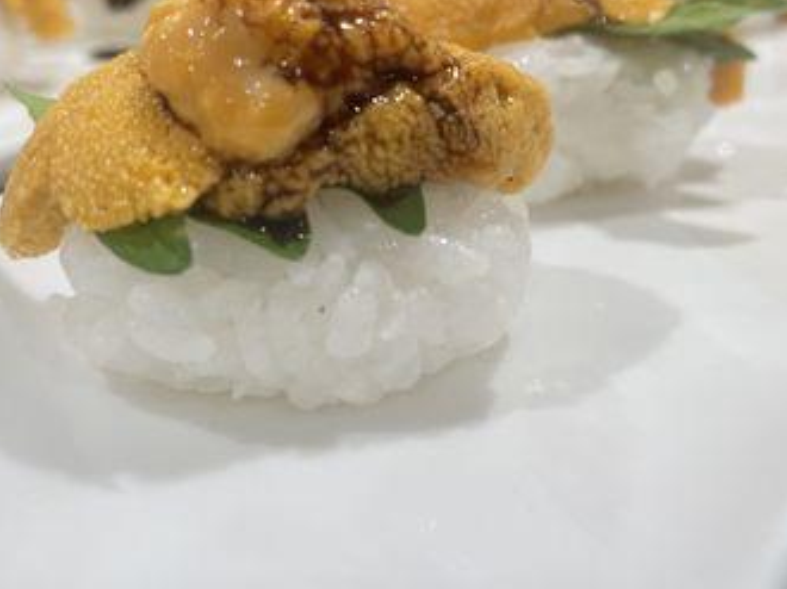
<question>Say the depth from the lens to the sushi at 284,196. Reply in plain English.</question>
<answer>Estimated at 18.5 centimetres.</answer>
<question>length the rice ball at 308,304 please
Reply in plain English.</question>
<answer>5.0 centimetres, roughly.</answer>
